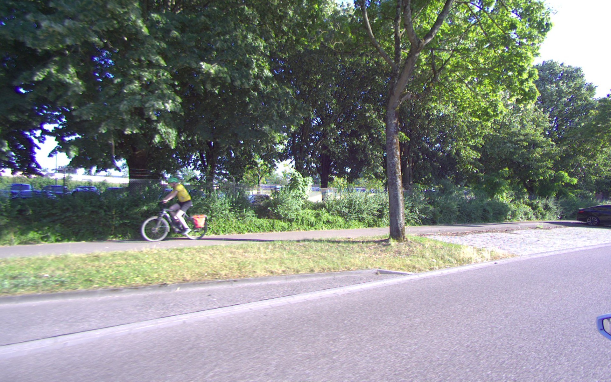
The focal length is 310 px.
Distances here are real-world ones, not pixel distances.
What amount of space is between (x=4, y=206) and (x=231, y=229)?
651 cm

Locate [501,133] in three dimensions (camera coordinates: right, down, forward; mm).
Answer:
(13616, -4011, 22020)

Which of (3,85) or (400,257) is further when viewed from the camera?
(3,85)

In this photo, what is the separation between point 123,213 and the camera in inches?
403

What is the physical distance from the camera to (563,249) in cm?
1010

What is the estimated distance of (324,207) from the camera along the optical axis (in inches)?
602

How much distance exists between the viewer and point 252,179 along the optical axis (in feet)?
177

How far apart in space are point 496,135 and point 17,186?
83.4 ft

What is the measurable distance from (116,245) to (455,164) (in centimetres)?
2390

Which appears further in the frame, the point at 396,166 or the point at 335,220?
the point at 335,220

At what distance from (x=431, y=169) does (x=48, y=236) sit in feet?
85.3

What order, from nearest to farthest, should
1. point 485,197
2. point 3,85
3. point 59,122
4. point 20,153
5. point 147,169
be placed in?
1. point 3,85
2. point 59,122
3. point 20,153
4. point 147,169
5. point 485,197

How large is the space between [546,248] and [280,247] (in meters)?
8.54

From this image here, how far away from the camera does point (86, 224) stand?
9.56m

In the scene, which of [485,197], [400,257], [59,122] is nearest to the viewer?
[400,257]

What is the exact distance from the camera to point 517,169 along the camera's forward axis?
32147 millimetres

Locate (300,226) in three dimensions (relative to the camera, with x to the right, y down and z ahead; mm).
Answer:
(-307, 1357, 13497)

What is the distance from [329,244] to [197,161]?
1486 cm

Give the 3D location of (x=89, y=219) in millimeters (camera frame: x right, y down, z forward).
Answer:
(-6773, 785, 9719)

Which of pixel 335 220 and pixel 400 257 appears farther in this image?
pixel 335 220

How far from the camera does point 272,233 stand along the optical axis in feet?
36.6

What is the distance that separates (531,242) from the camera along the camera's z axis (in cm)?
1144

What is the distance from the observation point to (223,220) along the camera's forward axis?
11.9 m
